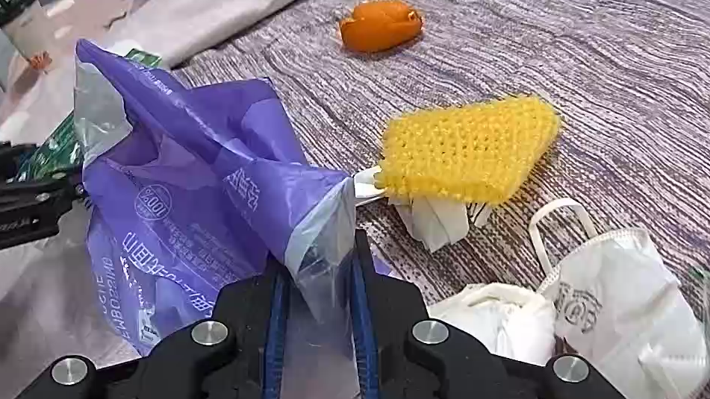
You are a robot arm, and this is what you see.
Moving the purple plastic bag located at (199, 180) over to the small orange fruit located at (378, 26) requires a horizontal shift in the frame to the right.
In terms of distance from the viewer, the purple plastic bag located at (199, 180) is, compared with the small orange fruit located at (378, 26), closer.
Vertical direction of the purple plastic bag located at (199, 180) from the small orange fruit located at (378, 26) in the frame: down
